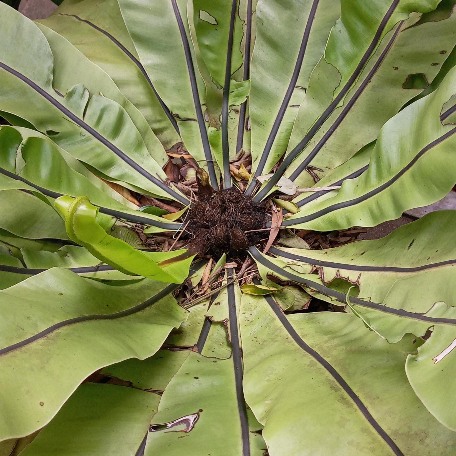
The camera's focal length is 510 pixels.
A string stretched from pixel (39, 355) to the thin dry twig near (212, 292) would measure 31.3 cm.
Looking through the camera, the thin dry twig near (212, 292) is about 84.3 cm away.
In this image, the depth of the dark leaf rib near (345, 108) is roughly 87.5 cm.
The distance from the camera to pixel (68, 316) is 65.6 cm.
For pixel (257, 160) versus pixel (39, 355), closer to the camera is pixel (39, 355).
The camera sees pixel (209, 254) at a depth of 88.9 cm.
